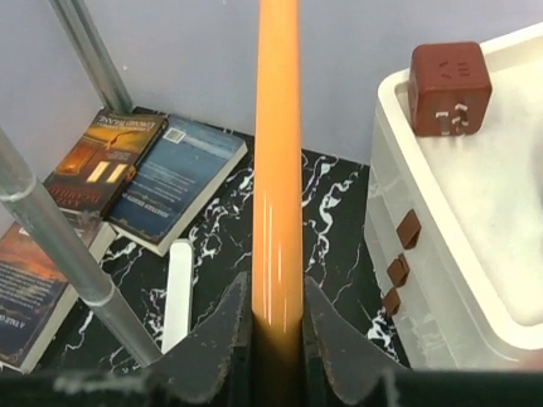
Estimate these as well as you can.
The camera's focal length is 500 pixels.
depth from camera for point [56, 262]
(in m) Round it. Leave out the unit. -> 0.30
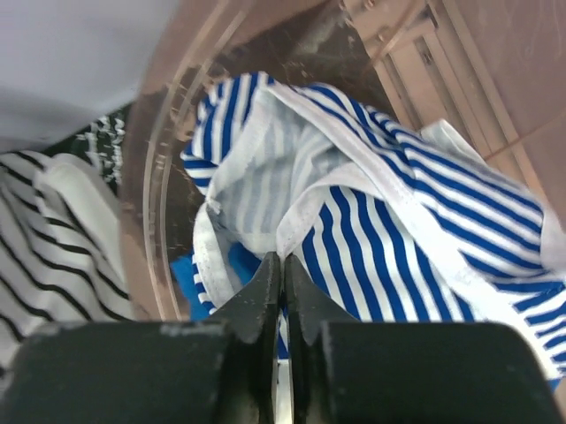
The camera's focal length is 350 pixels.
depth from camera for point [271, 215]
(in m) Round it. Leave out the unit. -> 0.16
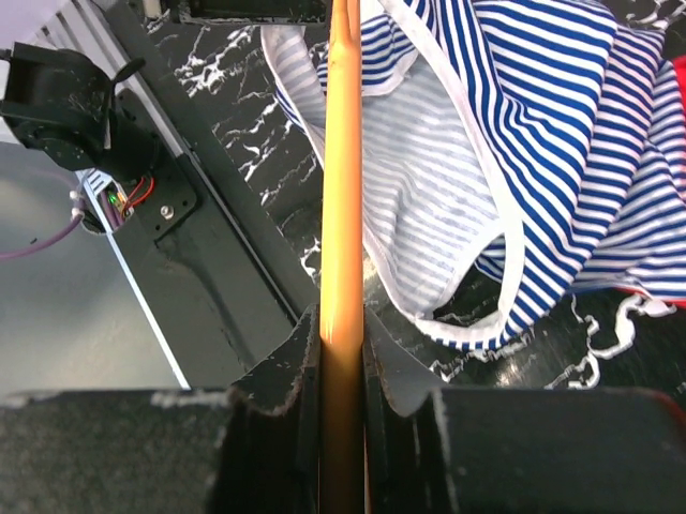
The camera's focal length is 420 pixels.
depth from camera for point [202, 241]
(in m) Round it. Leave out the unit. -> 0.43
